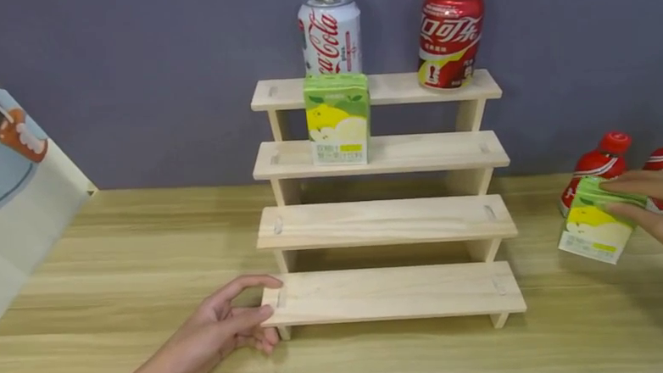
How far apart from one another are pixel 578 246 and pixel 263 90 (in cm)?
43.5

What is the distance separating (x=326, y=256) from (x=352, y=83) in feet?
0.918

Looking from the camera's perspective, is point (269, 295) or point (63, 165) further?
point (63, 165)

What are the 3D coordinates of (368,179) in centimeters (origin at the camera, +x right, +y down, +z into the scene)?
(6.0, -1.3, 64.1)

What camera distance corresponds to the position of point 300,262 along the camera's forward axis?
56.1 cm

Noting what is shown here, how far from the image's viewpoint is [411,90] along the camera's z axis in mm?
471

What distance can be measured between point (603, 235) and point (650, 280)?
0.406 ft

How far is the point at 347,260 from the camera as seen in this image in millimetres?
557

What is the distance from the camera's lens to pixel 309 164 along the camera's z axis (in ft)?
1.529

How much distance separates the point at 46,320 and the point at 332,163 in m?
0.416

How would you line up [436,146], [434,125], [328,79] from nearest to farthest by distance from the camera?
[328,79] < [436,146] < [434,125]

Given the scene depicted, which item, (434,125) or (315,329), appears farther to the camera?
(434,125)

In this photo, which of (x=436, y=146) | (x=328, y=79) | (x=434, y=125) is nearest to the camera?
(x=328, y=79)

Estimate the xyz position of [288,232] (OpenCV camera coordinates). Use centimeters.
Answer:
(-4.8, 5.8, 45.7)

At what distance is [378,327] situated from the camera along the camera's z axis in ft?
1.540

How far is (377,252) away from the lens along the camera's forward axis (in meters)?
0.563

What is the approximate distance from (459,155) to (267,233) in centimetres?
24.2

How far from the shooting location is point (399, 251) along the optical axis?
56.6 cm

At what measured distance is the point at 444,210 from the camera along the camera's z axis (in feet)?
1.542

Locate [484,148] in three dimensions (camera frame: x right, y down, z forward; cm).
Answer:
(18.3, -5.1, 46.1)

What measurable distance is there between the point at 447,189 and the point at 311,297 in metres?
0.303

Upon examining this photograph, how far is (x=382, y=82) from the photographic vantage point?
0.492 metres

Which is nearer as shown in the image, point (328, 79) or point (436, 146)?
point (328, 79)
